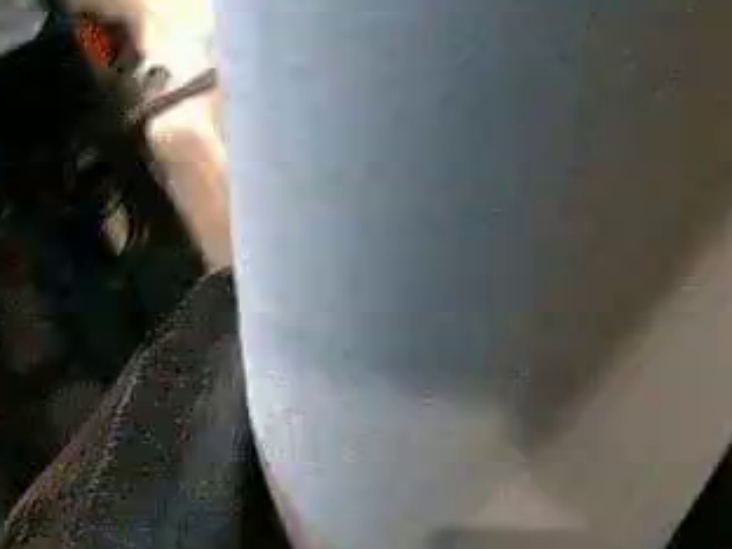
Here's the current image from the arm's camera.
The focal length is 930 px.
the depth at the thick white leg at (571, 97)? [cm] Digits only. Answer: 5
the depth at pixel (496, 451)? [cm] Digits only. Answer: 6
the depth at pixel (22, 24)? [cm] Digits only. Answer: 20
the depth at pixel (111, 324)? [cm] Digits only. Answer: 25
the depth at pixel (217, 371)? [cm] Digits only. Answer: 8
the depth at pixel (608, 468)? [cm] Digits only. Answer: 7
